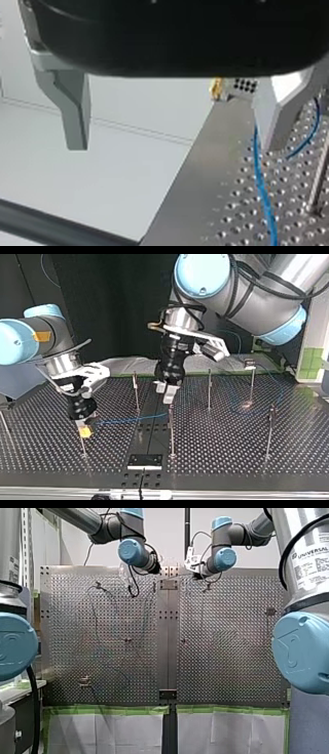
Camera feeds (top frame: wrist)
Can you tell how far the spot at pixel x=12, y=21 is from the camera in meters? Digits only.
=> 1.70
Need to know if the spot at pixel x=237, y=109 is further from the camera than the spot at pixel x=171, y=177. True or false?
=> False
Let me know the depth of the spot at pixel x=320, y=212. Give it in meters. Digits only.
=> 0.47
Tell me the distance from the viewpoint to the spot at pixel x=26, y=173. Give it in meters. Digits only.
=> 1.55
The spot at pixel x=171, y=177 is how far from the spot at pixel x=168, y=122 in meters? Digits only.
=> 0.22
